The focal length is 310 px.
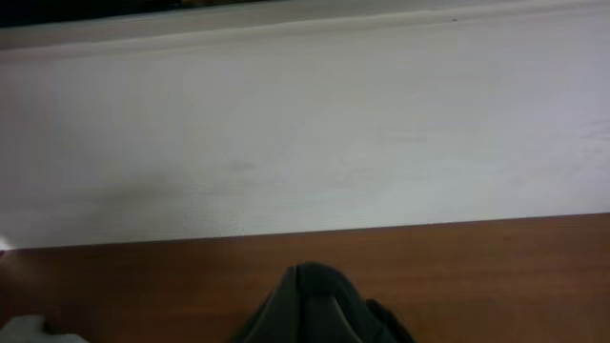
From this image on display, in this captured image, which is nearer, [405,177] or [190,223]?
[405,177]

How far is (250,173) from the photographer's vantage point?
498mm

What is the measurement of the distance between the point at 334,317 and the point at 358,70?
368 mm

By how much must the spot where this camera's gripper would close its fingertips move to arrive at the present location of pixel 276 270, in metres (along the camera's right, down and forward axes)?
(-0.049, 0.136, 0.442)

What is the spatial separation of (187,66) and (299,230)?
346mm

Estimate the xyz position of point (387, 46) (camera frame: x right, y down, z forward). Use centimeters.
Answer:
(9.8, -15.1, 37.0)

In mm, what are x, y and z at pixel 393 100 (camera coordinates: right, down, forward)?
(117, -96, 415)

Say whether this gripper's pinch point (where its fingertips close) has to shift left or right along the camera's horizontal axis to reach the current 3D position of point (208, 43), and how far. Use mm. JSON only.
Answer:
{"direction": "left", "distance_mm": 115}

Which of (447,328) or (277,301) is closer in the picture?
(277,301)

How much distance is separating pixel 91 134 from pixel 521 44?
23.11 inches

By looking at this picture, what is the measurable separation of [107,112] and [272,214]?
0.983 feet

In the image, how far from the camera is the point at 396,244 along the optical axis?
0.56m

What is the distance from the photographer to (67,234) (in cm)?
59.5

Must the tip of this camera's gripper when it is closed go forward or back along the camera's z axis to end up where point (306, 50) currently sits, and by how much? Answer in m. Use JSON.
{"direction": "forward", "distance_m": 0.278}

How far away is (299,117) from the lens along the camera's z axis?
0.43m

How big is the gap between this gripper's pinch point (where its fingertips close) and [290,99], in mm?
346

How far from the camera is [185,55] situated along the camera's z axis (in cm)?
37.6

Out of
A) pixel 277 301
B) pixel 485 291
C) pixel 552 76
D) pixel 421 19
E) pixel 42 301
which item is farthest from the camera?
pixel 42 301

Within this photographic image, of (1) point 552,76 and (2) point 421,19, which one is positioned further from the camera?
(1) point 552,76

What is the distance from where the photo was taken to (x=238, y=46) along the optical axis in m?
0.37

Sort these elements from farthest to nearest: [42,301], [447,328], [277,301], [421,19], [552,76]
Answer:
[42,301]
[447,328]
[552,76]
[421,19]
[277,301]

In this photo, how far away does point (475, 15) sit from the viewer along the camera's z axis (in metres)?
0.35

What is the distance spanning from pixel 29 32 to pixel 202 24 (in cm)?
21.0

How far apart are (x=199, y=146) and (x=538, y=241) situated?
0.59 metres

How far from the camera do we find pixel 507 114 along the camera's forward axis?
43.0 centimetres

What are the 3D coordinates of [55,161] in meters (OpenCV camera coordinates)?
(-0.392, -0.017, 0.479)

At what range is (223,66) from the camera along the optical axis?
38.5 cm
